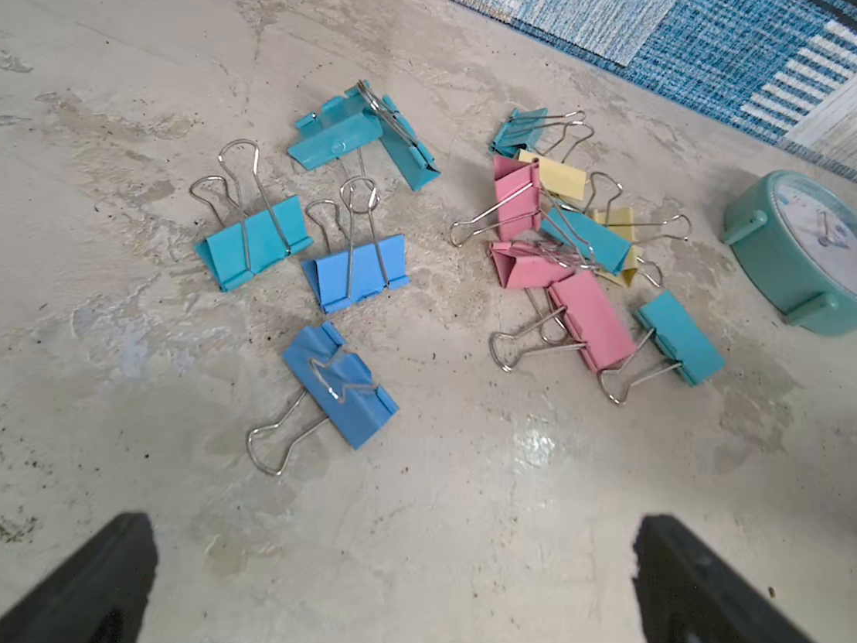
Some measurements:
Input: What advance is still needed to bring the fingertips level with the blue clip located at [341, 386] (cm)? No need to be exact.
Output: 11
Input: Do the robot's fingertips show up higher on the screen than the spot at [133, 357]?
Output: no
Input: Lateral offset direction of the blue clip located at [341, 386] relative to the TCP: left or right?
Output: left
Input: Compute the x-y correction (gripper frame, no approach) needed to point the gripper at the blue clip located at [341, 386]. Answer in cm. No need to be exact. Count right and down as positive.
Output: (-3, 6)
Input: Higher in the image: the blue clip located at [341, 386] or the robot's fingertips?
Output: the blue clip located at [341, 386]
